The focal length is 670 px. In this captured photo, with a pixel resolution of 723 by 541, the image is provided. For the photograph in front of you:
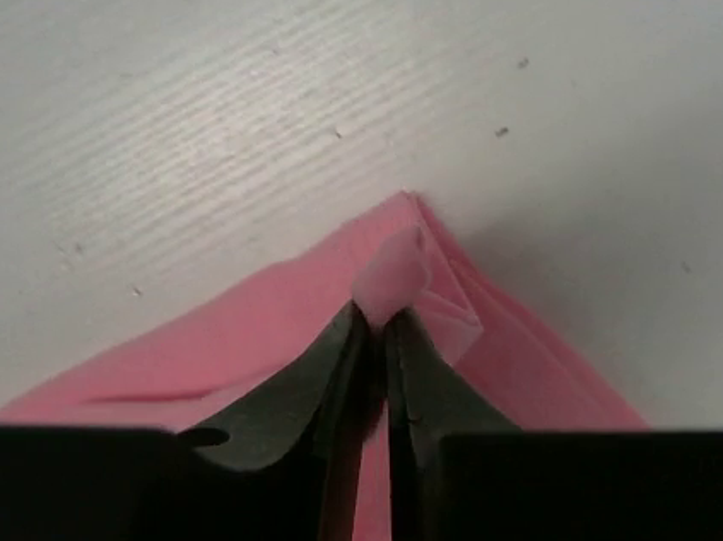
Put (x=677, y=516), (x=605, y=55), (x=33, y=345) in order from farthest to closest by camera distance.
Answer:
(x=33, y=345), (x=605, y=55), (x=677, y=516)

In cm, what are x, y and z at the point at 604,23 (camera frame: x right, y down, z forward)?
(7.5, -7.7, 20.0)

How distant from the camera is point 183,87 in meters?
0.21

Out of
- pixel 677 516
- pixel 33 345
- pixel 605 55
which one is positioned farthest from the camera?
pixel 33 345

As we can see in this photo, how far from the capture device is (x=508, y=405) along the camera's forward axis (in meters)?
0.22

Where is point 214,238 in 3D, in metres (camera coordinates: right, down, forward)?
(-0.046, -0.010, 0.216)

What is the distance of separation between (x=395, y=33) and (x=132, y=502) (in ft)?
0.63

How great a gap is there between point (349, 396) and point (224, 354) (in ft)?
0.44

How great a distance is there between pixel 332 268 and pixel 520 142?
0.07 meters

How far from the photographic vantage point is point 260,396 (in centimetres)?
9.3

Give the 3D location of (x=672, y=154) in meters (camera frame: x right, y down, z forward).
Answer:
(0.099, -0.037, 0.204)

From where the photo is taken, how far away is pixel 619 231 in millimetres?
208

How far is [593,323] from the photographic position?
213 millimetres

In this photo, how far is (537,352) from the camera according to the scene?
21.5 cm

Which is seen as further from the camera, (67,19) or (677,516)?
(67,19)

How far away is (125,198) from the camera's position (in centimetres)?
21.6

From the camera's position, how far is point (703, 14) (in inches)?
7.77

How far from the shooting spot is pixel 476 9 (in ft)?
0.66

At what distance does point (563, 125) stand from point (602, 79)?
0.062ft

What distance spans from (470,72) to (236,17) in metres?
0.07

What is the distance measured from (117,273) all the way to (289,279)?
0.06 meters

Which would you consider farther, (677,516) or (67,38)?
(67,38)
